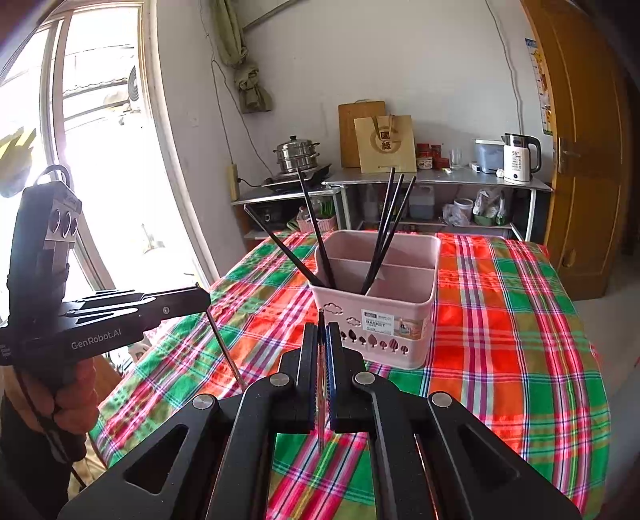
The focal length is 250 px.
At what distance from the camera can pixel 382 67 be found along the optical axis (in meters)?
1.105

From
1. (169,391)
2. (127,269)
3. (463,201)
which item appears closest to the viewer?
(169,391)

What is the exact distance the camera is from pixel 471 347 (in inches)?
10.85

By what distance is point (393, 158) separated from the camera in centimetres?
118.4

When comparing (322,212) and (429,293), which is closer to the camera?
(429,293)

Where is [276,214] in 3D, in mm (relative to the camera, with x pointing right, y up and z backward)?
(-270, 352, -1566)

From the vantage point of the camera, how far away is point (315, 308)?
414 millimetres

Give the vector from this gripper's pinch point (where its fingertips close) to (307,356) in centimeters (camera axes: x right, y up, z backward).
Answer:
(-0.5, 0.2, 3.6)

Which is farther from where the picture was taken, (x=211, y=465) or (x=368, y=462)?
(x=368, y=462)

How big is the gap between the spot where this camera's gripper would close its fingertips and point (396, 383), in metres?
0.194

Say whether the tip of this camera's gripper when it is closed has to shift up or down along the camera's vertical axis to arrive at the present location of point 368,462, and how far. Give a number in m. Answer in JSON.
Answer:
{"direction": "down", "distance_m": 0.161}

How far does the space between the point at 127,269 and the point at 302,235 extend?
296.7 cm

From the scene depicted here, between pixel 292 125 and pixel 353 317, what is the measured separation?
1661mm

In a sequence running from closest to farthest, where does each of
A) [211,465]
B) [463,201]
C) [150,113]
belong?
[211,465] → [150,113] → [463,201]

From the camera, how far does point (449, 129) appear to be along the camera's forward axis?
45.92 inches

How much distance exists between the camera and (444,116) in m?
1.135

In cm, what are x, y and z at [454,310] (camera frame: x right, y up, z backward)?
(21.5, -6.5, -34.2)

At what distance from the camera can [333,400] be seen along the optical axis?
7.1 cm

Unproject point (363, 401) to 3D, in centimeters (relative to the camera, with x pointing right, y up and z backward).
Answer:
(1.5, -4.3, -7.1)

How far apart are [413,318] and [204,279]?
4.995ft

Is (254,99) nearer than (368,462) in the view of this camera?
No

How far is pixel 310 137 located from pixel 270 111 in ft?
1.227

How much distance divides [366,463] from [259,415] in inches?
8.38

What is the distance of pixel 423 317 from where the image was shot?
235 millimetres

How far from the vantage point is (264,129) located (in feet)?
5.267

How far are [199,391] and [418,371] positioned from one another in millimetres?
304

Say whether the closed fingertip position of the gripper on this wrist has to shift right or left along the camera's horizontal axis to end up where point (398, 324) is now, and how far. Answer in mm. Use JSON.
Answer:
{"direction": "right", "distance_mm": 86}
